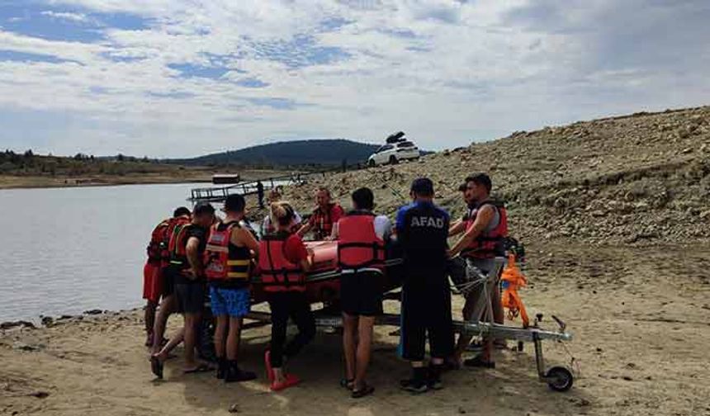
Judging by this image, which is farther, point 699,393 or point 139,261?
point 139,261

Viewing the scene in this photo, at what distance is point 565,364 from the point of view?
709 cm

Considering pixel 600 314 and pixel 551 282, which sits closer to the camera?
pixel 600 314

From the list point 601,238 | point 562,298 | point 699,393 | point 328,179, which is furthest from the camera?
point 328,179

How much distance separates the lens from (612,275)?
1193 cm

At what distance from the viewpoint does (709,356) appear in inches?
283

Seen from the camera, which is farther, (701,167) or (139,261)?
(139,261)

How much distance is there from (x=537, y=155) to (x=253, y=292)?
17.9 m

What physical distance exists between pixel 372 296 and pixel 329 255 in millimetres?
932

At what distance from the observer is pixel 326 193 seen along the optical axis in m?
8.80

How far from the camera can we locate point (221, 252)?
6.80 meters

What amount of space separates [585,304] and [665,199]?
7067mm

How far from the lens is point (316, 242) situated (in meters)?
8.30

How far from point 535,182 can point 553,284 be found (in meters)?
8.35

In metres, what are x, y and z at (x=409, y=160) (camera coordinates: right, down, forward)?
(2.79, -2.42, 35.97)

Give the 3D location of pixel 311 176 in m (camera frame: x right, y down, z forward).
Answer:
(-2.72, -2.00, 44.41)

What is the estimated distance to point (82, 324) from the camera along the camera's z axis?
11.0 meters

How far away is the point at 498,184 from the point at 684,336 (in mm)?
13273

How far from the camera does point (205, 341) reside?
805 cm

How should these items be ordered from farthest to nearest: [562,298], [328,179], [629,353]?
[328,179] → [562,298] → [629,353]

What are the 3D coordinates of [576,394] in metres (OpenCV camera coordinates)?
(1.94, 1.63, 6.18)

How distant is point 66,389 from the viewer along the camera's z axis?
714 centimetres

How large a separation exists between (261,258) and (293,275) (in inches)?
13.4
